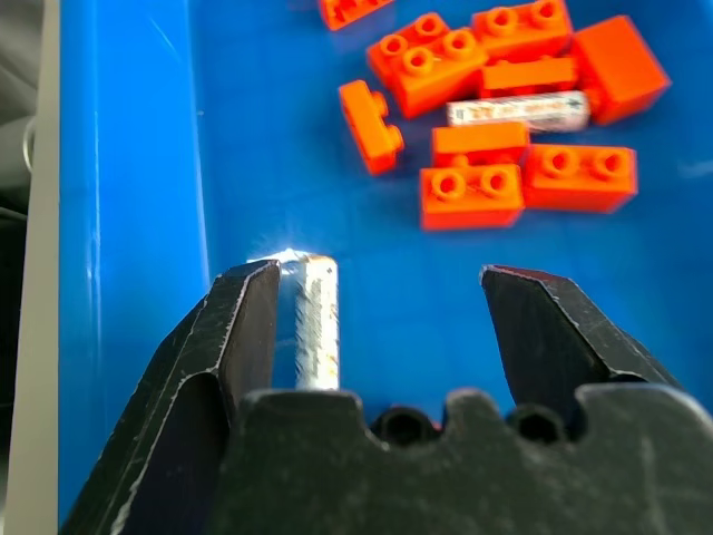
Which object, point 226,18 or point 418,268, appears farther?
point 226,18

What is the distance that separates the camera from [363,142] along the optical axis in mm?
150

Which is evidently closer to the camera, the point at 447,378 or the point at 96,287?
the point at 96,287

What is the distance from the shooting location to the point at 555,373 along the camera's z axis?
7.3 centimetres

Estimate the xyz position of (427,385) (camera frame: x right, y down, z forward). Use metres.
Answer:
(0.024, 0.037, 0.139)

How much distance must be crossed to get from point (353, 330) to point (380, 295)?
0.014 m

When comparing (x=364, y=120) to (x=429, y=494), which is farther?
(x=364, y=120)

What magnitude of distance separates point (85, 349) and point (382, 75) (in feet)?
0.439

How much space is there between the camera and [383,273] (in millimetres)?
148

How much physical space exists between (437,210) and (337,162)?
46mm

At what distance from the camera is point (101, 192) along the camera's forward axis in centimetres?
10.7

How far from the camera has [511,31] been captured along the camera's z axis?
15.0 cm

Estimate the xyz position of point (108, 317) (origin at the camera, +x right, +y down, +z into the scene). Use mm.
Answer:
(-53, 11, 96)

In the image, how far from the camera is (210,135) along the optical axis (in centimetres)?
17.2

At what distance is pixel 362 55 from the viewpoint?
0.175 meters

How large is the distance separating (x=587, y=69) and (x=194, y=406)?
16.2 centimetres

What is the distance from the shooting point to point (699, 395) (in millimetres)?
129

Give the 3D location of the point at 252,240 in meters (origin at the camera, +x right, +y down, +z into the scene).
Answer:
(-0.035, -0.010, 0.158)

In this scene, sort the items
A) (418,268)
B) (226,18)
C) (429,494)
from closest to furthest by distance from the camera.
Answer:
1. (429,494)
2. (418,268)
3. (226,18)

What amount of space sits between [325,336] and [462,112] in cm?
8.8

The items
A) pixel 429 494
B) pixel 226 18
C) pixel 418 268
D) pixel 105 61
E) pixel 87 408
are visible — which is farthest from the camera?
pixel 226 18

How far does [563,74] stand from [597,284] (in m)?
0.072

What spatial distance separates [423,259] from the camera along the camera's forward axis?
14.8cm
